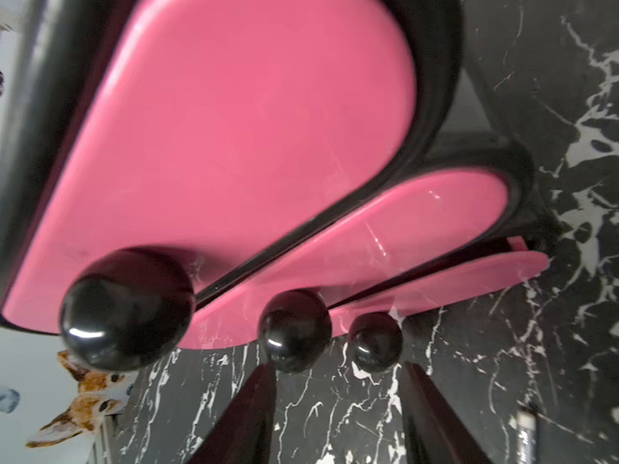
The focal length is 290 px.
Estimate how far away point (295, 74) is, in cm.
4.4
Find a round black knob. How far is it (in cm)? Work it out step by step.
Location: (126, 311)
Edge pixels: (95, 263), (158, 358)
Apparent span = sqrt((158 - 95)^2 + (358 - 263)^2) = 114 px
True span ≈ 2.7 cm
Distance from the camera = focal length * true span / apparent span = 290 * 2.7 / 114 = 6.9 cm
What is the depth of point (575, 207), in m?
0.146
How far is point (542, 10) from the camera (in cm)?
19.1
